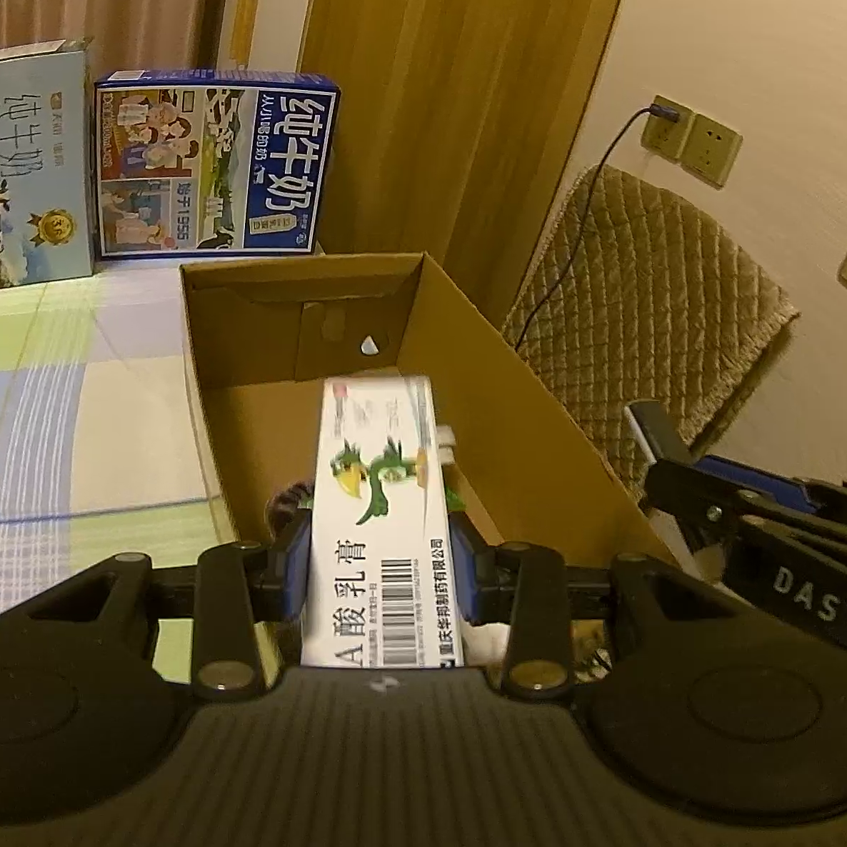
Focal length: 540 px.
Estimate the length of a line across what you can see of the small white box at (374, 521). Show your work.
True size ~ 3.7 cm
Edge pixels: (313, 521), (447, 521)
Size in pixels = 447 - 313 = 134 px
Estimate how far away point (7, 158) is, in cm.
41.5
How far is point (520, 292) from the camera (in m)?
1.029
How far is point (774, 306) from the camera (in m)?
0.515
